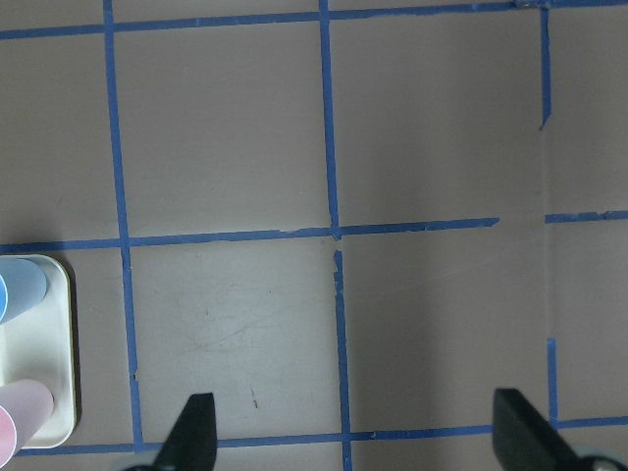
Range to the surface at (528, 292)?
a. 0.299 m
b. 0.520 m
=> b. 0.520 m
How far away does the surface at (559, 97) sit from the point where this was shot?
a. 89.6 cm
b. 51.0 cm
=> b. 51.0 cm
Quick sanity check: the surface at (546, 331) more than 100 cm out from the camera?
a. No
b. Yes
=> a. No
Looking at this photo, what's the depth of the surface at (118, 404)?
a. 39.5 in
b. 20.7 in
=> b. 20.7 in
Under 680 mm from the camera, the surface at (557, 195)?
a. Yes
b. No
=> a. Yes
